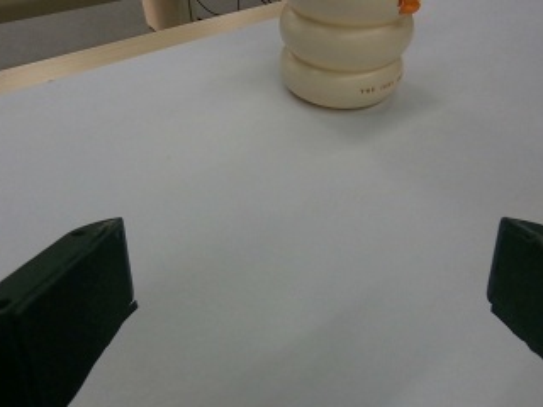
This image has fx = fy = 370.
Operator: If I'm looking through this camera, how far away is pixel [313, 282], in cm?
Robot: 19.0 centimetres.
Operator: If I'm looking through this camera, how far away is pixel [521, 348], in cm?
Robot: 16.7 centimetres.
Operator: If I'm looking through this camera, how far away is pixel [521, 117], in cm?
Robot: 30.0 centimetres.
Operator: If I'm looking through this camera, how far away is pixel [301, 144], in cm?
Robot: 27.2 centimetres.
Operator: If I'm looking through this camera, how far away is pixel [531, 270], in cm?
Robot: 7.6 centimetres.
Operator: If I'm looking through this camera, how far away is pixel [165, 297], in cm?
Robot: 18.3 centimetres.
